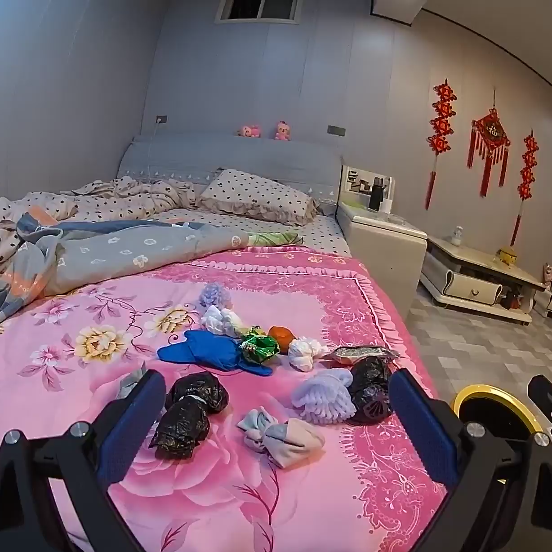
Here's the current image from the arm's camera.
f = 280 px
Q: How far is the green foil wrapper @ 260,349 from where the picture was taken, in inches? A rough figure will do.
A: 16 in, roughly.
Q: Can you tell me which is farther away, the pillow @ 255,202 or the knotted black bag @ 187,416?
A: The pillow sits farther back.
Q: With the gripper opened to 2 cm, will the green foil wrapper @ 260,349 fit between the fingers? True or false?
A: false
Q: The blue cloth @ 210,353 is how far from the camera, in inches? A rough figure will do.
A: It's roughly 16 in from the lens.
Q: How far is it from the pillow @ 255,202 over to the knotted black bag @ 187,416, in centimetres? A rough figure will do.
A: About 164 cm.
